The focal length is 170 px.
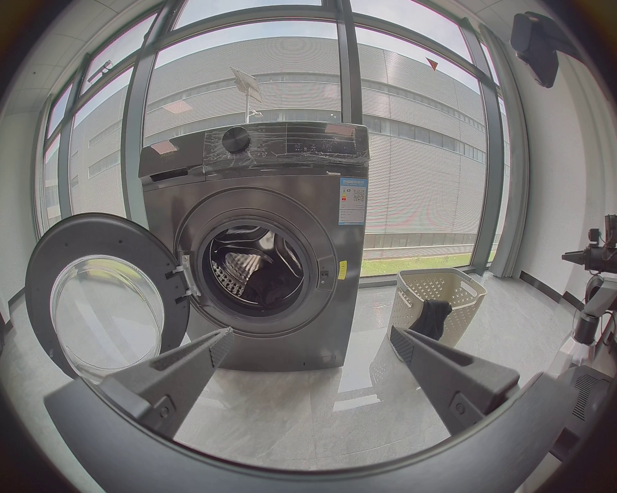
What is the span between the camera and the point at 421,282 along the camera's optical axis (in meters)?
0.71

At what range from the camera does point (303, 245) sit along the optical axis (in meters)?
0.41

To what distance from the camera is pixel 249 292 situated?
55.4 centimetres

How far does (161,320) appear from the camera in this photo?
0.33 m

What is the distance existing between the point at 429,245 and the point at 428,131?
2.859 ft

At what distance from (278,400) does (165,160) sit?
2.707 ft

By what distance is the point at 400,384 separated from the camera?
497 millimetres

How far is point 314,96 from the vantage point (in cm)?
77.6

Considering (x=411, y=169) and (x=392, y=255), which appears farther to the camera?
(x=392, y=255)

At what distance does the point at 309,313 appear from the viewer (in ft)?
1.58

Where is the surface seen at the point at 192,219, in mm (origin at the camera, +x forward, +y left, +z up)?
(364, 288, 69)

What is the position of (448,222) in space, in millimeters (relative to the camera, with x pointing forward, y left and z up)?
(1127, -1165, 201)

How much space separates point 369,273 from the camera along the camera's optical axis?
121.4cm

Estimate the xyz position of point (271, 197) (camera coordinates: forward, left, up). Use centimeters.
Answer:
(36.3, 8.2, 11.2)

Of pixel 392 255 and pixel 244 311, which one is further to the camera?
pixel 392 255

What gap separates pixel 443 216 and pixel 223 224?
58.80 inches

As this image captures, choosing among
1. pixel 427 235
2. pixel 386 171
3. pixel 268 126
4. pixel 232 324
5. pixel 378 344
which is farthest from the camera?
pixel 427 235

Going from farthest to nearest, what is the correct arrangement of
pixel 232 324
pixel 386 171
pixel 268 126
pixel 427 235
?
1. pixel 427 235
2. pixel 386 171
3. pixel 232 324
4. pixel 268 126

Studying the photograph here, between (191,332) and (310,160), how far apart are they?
2.188 feet

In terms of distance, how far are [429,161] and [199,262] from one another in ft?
4.65

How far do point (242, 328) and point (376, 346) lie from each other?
0.62 metres

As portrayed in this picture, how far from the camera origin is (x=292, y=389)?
52.0 centimetres

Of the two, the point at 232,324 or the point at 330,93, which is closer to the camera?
the point at 232,324
